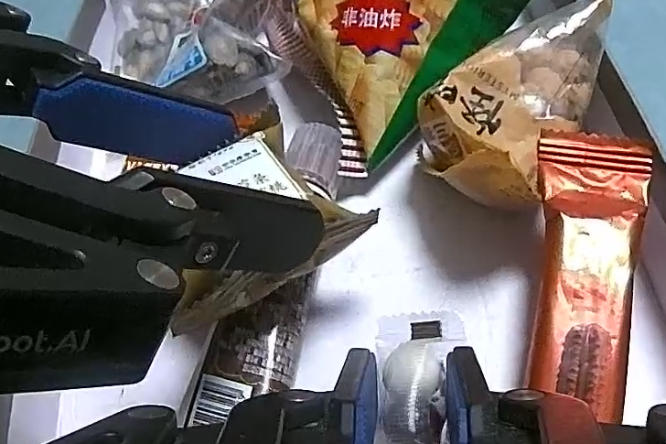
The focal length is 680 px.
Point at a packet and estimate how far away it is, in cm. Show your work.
Position in the image: (529, 84)
Endpoints: (478, 52), (585, 114)
Apparent size = √((585 - 478)² + (114 - 52)²) = 124 px
Actual size ≈ 3.9 cm
Distance = focal length · actual size / apparent size = 680 · 3.9 / 124 = 21.4 cm
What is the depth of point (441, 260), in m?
0.210
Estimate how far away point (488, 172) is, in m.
0.198
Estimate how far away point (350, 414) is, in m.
0.098
